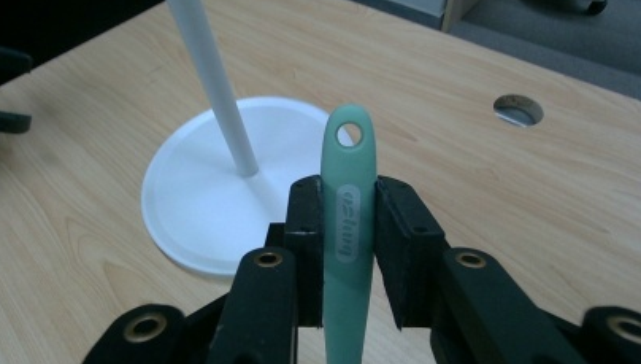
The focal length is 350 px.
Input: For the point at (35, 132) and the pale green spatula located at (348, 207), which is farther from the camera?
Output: The point at (35, 132), by depth.
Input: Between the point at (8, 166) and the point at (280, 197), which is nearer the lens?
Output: The point at (280, 197), I think.
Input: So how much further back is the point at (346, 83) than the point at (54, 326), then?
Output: 14.4 centimetres more distance.
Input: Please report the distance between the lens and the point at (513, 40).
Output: About 146.4 centimetres from the camera.
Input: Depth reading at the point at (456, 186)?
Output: Roughly 31.5 centimetres.
